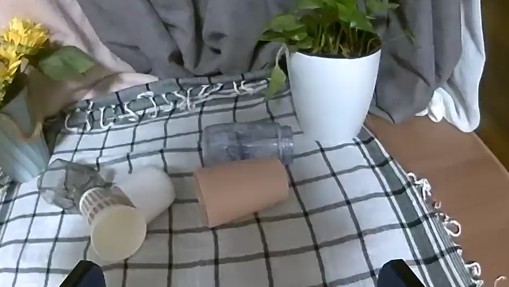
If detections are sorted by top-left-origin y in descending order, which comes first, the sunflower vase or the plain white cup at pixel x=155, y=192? the plain white cup
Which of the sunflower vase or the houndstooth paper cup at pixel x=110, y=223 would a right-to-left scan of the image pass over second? the sunflower vase
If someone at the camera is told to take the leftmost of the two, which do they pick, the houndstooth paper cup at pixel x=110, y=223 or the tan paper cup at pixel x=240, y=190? the houndstooth paper cup
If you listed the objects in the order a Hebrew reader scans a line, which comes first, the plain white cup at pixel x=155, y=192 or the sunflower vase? the plain white cup
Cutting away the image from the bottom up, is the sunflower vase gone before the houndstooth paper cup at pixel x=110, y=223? no
